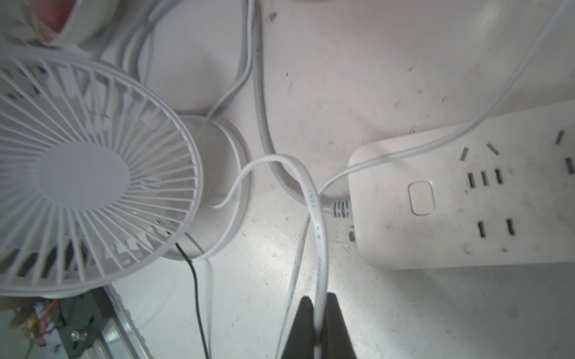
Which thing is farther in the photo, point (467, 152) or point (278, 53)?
point (278, 53)

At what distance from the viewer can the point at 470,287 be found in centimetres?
12.4

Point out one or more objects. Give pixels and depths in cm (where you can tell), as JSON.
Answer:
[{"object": "small white fan", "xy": [81, 174], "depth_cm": 12.4}, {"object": "white power strip", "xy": [451, 202], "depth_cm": 10.9}, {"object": "flat white cord", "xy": [317, 236]}]

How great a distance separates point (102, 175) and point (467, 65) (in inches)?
9.83

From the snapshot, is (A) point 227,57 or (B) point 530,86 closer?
(B) point 530,86

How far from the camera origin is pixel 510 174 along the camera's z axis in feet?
0.34

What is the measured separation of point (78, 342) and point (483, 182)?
37.5cm

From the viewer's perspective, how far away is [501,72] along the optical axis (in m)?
0.13

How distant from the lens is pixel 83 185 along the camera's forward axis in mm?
124

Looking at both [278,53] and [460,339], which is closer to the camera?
[460,339]

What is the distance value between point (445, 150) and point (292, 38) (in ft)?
0.49

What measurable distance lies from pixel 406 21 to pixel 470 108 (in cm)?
7.6

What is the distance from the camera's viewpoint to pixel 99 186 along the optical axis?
0.420 ft

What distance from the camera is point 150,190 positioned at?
140mm

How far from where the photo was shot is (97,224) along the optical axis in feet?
0.42

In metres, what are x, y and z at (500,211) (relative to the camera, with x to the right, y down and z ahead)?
(0.106, 0.013, 0.103)

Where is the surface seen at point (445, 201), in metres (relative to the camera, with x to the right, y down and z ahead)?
(0.083, 0.009, 0.110)

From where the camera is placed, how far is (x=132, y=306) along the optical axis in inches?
8.09
